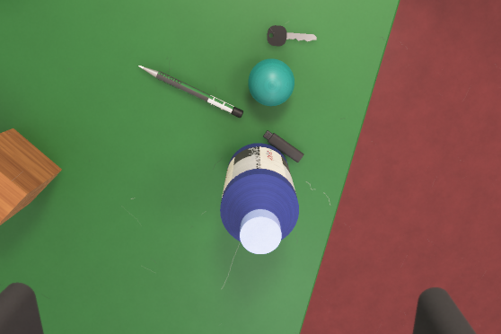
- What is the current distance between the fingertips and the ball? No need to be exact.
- 263 millimetres.
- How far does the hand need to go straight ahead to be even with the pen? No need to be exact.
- 292 millimetres.
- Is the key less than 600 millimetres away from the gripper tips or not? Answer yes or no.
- Yes.
